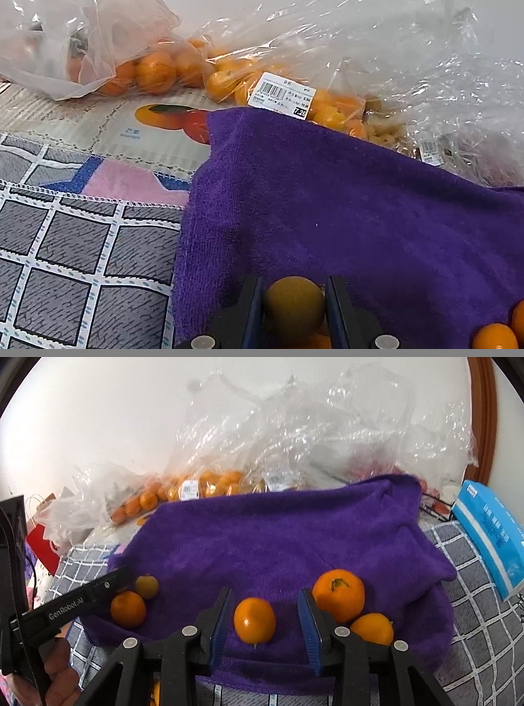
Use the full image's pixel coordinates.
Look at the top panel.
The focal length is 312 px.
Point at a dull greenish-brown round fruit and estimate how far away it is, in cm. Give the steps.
Pixel: (294, 309)
Opposite edges: (269, 320), (324, 297)
Size in the image = sqrt((324 - 269)^2 + (320 - 297)^2) = 60 px
Physical size: about 2.2 cm
Distance = focal length * physical size / size in the image = 312 * 2.2 / 60 = 11.4 cm
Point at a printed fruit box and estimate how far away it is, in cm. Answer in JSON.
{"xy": [137, 137], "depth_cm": 20.6}
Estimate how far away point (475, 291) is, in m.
0.21
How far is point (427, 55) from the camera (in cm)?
28.2
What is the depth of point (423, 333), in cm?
16.7
